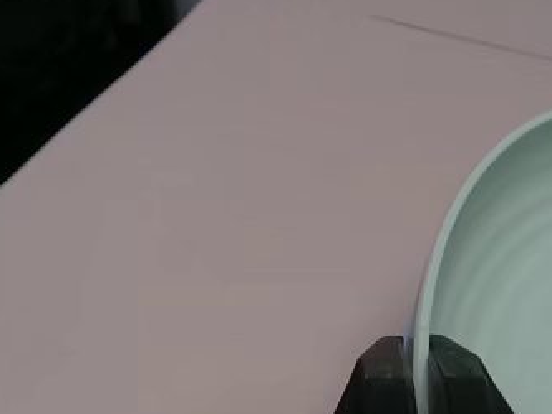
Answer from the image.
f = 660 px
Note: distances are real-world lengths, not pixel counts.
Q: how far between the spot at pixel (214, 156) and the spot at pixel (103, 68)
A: 131.0 cm
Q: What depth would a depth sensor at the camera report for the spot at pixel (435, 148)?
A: 34.1 cm
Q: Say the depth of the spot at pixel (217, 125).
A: 35.5 cm
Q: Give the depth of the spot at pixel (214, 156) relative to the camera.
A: 33.6 cm
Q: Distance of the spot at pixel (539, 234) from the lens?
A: 16.4 cm
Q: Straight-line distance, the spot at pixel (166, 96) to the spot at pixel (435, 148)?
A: 14.9 cm
